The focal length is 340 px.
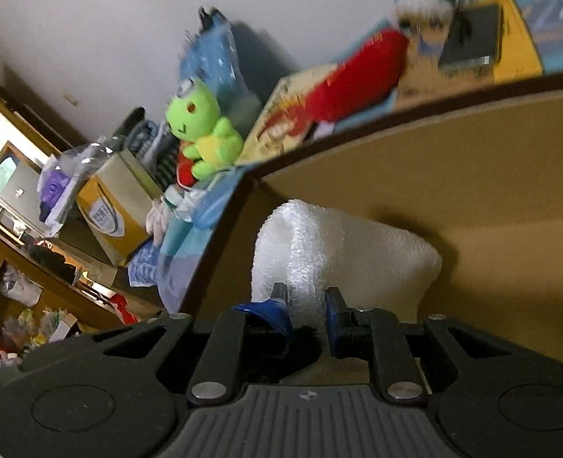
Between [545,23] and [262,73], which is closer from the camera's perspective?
[545,23]

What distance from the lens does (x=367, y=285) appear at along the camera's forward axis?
15.7 centimetres

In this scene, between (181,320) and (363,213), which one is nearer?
(181,320)

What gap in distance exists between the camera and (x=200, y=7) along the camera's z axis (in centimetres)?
54.7

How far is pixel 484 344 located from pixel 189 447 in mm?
76

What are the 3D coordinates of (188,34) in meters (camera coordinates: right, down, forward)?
(-0.211, -0.417, 0.615)

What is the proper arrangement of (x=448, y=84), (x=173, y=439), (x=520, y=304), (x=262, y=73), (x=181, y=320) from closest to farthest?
(x=173, y=439), (x=181, y=320), (x=520, y=304), (x=448, y=84), (x=262, y=73)

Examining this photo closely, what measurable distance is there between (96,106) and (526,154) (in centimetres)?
142.7

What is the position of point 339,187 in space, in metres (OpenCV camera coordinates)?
(0.041, -0.029, 0.229)

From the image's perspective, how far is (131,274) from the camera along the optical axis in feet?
2.31

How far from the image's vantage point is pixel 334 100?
1.310 ft

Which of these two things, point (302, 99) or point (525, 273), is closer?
point (525, 273)

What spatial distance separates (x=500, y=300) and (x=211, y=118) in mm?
496

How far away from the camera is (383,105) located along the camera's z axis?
1.245 ft

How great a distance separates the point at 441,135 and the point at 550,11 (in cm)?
33.5

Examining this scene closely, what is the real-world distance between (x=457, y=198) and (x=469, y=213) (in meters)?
0.02

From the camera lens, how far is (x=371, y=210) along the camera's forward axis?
235 mm

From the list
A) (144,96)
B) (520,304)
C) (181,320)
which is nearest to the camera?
(181,320)

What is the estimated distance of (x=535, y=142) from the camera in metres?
0.14

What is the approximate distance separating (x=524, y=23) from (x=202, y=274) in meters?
0.44

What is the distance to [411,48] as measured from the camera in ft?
1.25

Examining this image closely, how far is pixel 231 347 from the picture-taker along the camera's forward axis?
81 millimetres

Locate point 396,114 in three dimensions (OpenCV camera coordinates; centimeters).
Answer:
(6.5, -6.5, 17.3)
